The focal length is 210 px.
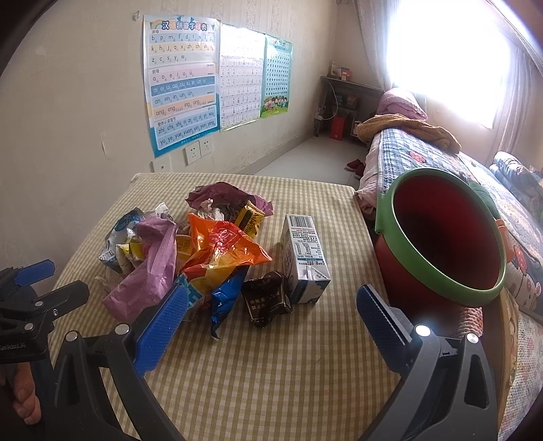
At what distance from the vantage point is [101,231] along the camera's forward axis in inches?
12.36

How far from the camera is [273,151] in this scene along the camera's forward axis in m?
1.55

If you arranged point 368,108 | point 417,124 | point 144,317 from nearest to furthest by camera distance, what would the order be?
point 144,317 → point 417,124 → point 368,108

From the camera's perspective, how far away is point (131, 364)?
45 mm

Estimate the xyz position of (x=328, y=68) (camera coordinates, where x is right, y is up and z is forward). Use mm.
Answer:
(665, 1902, 1856)

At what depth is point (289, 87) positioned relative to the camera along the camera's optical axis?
1362 millimetres

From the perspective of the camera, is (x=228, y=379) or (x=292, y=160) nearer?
(x=228, y=379)

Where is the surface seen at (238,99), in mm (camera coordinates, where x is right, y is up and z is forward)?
(-181, 705, 973)

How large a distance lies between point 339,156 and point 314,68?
956 millimetres

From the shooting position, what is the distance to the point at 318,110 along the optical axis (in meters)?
2.06

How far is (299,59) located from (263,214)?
1.69 metres

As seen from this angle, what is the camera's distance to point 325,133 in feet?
7.50

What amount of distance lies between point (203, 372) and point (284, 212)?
293 millimetres

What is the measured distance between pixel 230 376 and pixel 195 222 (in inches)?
7.17

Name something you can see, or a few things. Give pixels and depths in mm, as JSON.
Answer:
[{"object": "milk carton", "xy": [305, 254], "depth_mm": 237}, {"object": "dark wrapper", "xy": [267, 299], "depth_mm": 226}, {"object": "green-rimmed red bucket", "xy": [441, 237], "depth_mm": 337}]

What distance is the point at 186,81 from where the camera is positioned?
0.64 m

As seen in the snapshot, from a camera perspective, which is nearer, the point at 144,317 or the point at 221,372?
the point at 144,317

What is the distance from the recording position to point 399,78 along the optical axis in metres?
1.61
